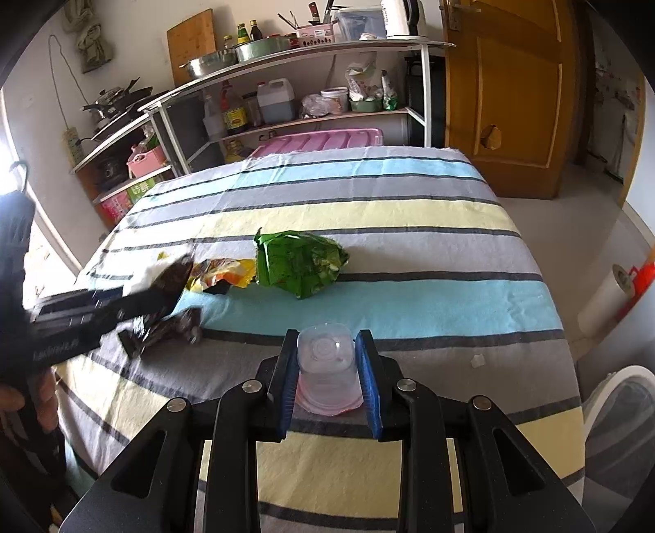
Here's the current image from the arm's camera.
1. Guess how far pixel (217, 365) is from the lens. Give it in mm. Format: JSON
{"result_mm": 145}
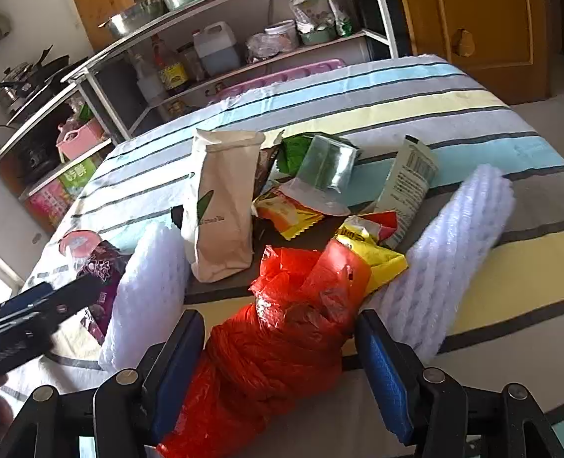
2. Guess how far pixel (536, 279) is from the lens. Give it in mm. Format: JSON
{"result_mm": 118}
